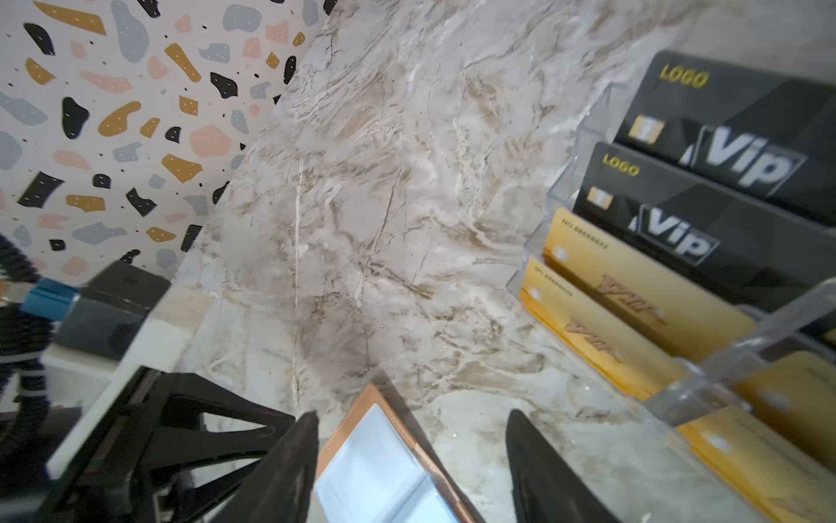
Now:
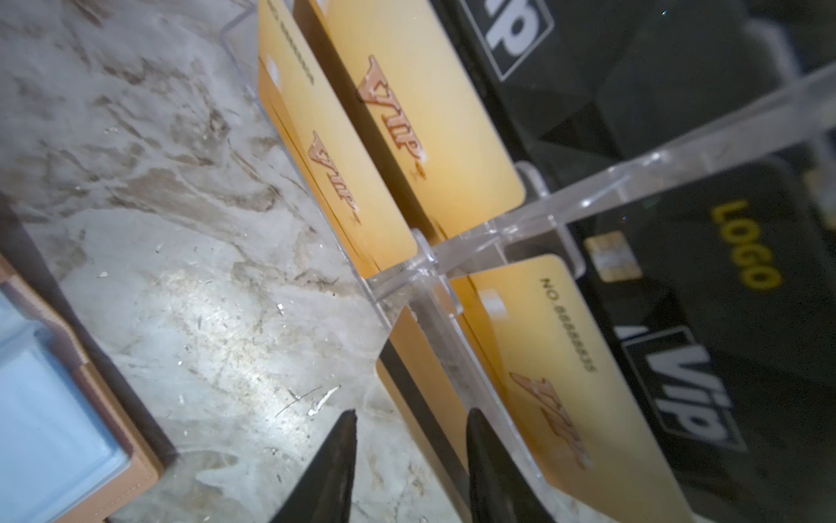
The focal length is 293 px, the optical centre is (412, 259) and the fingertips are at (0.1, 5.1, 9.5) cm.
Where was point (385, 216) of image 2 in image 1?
[648, 355]
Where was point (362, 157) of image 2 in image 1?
[617, 322]
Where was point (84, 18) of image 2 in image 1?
[423, 298]
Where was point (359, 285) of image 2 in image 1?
[631, 412]
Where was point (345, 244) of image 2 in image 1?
[610, 381]
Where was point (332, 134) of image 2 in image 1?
[588, 315]
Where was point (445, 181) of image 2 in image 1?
[683, 324]
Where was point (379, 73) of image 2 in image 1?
[611, 281]
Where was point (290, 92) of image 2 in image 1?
[546, 300]
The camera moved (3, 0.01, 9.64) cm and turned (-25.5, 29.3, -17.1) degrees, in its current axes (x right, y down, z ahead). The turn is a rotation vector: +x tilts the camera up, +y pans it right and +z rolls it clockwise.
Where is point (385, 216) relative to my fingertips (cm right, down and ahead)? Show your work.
In image 1: (648, 355)
Lens distortion: small
Without the rotation = (648, 355) rotated by (25.5, -29.3, 17.1) degrees = (444, 245)
Parallax in x = 444 - 385 = 59 px
Pixels from centre = 444 - 412 = 32 px
Depth = (focal length × move right - pixels from centre × move ahead) / parallax = (293 × 3 - 32 × 9.64) / 59 = (879 - 308.48) / 59 = 570.52 / 59 = 9.7 cm
Right of the camera = (x - centre x) × depth / focal length = (385 - 412) × 9.7 / 293 = -0.9 cm
Down from the camera = (y - centre y) × depth / focal length = (216 - 259) × 9.7 / 293 = -1.4 cm
Offset = (right, down, depth) - fingertips = (-0.9, -1.4, 9.7) - (0.1, 5.1, 9.5) = (-1.0, -6.5, 0.2) cm
Would the fingertips close on that exact spot? no
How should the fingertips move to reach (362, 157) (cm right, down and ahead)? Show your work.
In image 1: (617, 322)
Lens distortion: small
Without the rotation = (617, 322) rotated by (25.5, -29.3, 17.1) degrees = (436, 216)
Parallax in x = 436 - 362 = 74 px
Pixels from centre = 436 - 412 = 24 px
Depth = (focal length × move right - pixels from centre × move ahead) / parallax = (293 × 3 - 24 × 9.64) / 74 = (879 - 231.36) / 74 = 647.64 / 74 = 8.8 cm
Right of the camera ≈ -1.5 cm
Down from the camera ≈ -2.9 cm
Offset = (right, down, depth) - fingertips = (-1.5, -2.9, 8.8) - (0.1, 5.1, 9.5) = (-1.6, -8.0, -0.7) cm
Would the fingertips close on that exact spot? no
